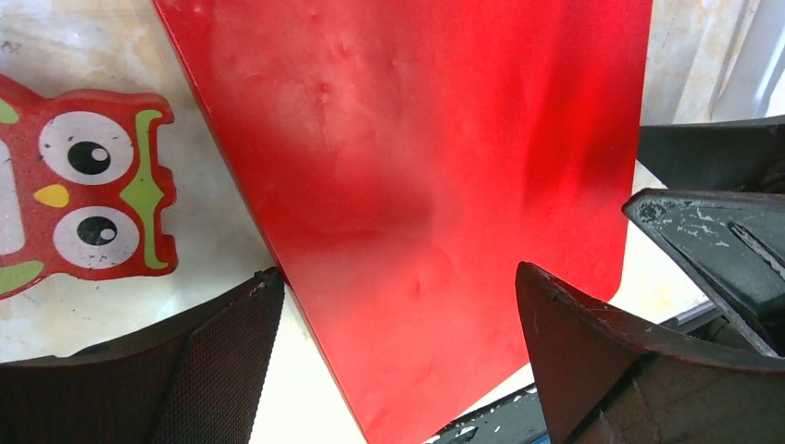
### Starting at the lid at (417,166) and applying the offset to the small red owl-patterned packet at (88,190) twice, on which side of the small red owl-patterned packet at (88,190) do you land, left or right?
left

### When swapping the lid at (417,166) and the small red owl-patterned packet at (88,190), which object travels toward the right of the frame: the lid at (417,166) or the small red owl-patterned packet at (88,190)?
the small red owl-patterned packet

### When painting this scene from back to front, would the small red owl-patterned packet at (88,190) be painted after the lid at (417,166)?
yes

